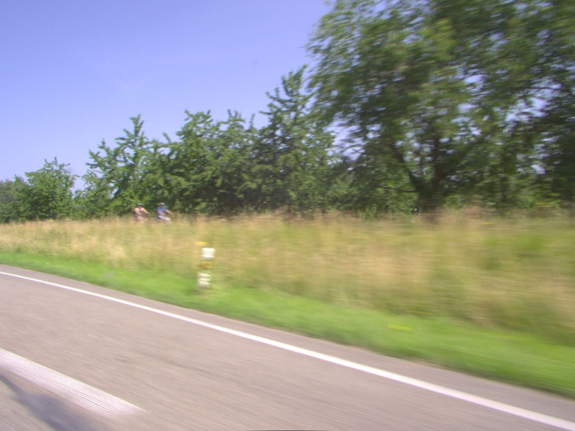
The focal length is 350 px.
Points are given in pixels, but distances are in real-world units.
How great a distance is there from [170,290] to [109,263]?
679cm

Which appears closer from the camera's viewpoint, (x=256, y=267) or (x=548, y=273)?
(x=548, y=273)

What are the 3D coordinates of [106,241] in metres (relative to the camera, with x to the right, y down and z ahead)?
(-7.84, 1.09, 15.21)

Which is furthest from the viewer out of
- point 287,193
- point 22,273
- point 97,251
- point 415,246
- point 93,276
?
point 287,193

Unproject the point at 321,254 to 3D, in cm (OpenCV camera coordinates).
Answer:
(87, 95, 887)

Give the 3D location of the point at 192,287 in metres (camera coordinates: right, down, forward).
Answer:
(-2.09, 1.52, 7.74)

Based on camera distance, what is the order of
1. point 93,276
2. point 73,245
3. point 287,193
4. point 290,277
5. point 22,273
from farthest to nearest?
1. point 287,193
2. point 73,245
3. point 22,273
4. point 93,276
5. point 290,277

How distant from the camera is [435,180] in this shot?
14125 millimetres

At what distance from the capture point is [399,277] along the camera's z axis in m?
6.68

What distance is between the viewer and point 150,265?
11.2 meters

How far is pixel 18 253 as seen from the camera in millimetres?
14700

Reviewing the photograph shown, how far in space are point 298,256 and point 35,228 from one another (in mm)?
19131

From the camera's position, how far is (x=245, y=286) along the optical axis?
8.14 meters

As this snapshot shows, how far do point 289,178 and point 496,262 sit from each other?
1573 cm

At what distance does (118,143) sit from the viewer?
2720 cm

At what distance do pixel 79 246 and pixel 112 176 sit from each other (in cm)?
1496

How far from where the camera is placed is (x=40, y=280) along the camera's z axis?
944 cm

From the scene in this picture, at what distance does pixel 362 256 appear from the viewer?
316 inches

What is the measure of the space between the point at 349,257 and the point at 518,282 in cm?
332

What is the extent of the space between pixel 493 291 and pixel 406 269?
4.60 ft

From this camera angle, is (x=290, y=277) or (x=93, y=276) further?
(x=93, y=276)

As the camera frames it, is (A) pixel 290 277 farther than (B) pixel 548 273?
Yes

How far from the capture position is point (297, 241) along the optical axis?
8857mm
